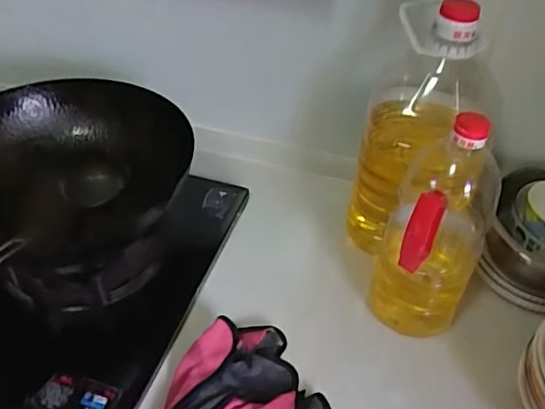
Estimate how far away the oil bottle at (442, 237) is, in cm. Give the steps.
Edge pixels: (478, 112), (401, 333)
Real size ≈ 26.6 cm
Apparent size = √((478 − 401)² + (333 − 112)²) = 234 px
Focal length ≈ 550 px
Distance from the camera = focal length × real size / apparent size = 550 × 26.6 / 234 = 62.5 cm
